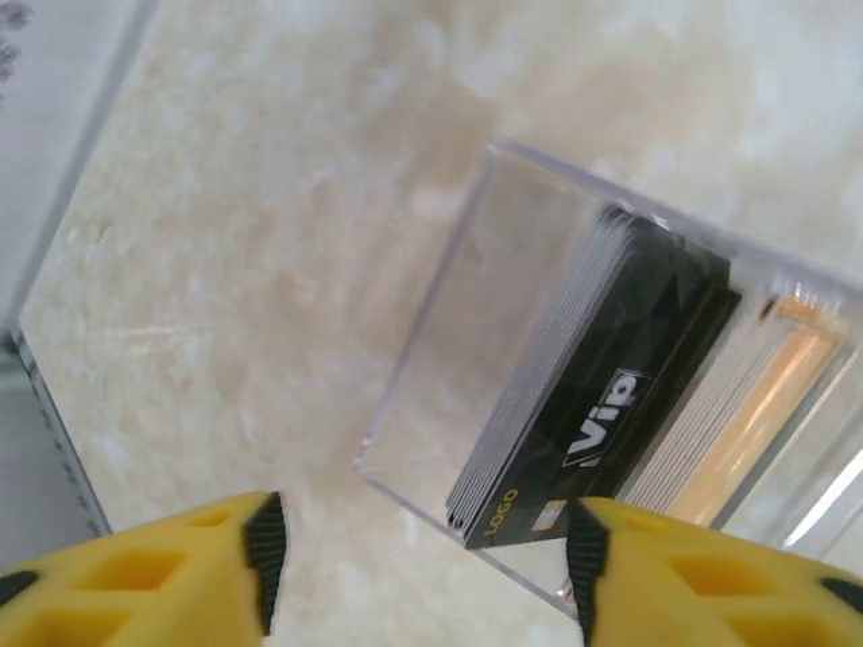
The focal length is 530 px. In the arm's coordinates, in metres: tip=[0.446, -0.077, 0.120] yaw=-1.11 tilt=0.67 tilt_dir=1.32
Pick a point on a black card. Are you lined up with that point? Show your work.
Black card: pixel (593, 405)
Going straight down, the gripper lands at: (509, 467)
Error right in the picture ~ 0.015 m
Error up in the picture ~ 0.014 m
Picture right, in the arm's axes = (cos(yaw), sin(yaw)) = (cos(-1.11), sin(-1.11)) = (0.445, -0.896)
Picture up, in the arm's axes = (-sin(yaw), cos(yaw)) = (0.896, 0.445)
Move = error right * picture right + error up * picture up = 0.015 * (0.445, -0.896) + 0.014 * (0.896, 0.445) = (0.019, -0.007) m
Target = tip + move = (0.446, -0.077) + (0.019, -0.007) = (0.465, -0.084) m
Distance to move = sqrt(0.019**2 + (-0.007)**2) = 0.02025 m
Lined up (within 0.02 m)? 0.02025 >= 0.02, so no
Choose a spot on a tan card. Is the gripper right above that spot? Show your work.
Tan card: pixel (770, 405)
Going straight down, the gripper lands at: (509, 467)
Error right in the picture ~ 0.052 m
Error up in the picture ~ 0.017 m
Picture right, in the arm's axes = (cos(yaw), sin(yaw)) = (cos(-1.11), sin(-1.11)) = (0.445, -0.896)
Picture up, in the arm's axes = (-sin(yaw), cos(yaw)) = (0.896, 0.445)
Move = error right * picture right + error up * picture up = 0.052 * (0.445, -0.896) + 0.017 * (0.896, 0.445) = (0.038, -0.039) m
Target = tip + move = (0.446, -0.077) + (0.038, -0.039) = (0.484, -0.116) m
Distance to move = sqrt(0.038**2 + (-0.039)**2) = 0.054 m
Lined up (within 0.02 m)? 0.054 >= 0.02, so no
